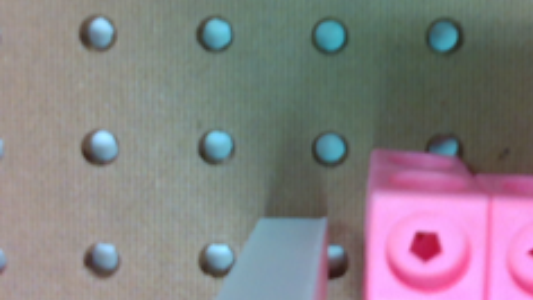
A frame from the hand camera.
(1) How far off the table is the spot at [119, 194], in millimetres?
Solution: 0
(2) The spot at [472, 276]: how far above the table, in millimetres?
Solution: 41
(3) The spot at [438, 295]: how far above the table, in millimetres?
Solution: 41
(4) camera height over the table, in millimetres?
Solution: 152
